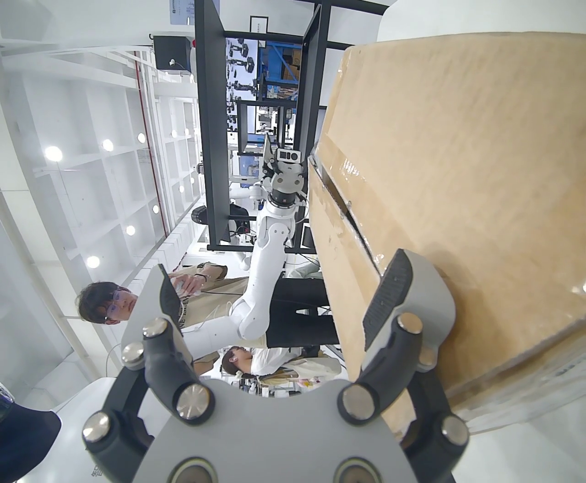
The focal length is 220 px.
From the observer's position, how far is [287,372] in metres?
1.31

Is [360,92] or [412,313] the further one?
[360,92]

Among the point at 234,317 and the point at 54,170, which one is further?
the point at 54,170

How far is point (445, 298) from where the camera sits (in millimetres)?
76

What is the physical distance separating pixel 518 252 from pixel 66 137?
16.771 ft

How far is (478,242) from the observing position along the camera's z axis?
0.08 m

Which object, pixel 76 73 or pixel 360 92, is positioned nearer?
pixel 360 92

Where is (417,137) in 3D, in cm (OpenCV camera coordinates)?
(6.9, -5.4, 11.4)

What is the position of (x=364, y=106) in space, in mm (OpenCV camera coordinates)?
(62, -107, 175)

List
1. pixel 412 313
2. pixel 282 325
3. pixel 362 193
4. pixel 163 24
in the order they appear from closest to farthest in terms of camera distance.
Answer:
pixel 412 313, pixel 362 193, pixel 282 325, pixel 163 24

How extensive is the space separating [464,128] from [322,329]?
1.00 m

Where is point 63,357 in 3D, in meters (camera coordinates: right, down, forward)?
(-3.857, 2.049, 3.486)

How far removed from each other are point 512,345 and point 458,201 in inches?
2.10

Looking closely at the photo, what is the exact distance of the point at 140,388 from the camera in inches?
2.70

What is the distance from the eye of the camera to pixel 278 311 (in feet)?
3.15

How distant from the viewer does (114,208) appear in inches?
168.74

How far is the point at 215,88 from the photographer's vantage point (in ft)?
2.32

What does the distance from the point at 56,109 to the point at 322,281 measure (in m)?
4.74

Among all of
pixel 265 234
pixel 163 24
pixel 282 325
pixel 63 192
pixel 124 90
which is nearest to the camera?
pixel 265 234

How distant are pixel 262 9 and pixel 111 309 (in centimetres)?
364.7

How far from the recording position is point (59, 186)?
10.491 feet

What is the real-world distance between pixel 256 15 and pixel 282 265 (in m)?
3.55

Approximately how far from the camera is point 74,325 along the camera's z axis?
326.1 centimetres
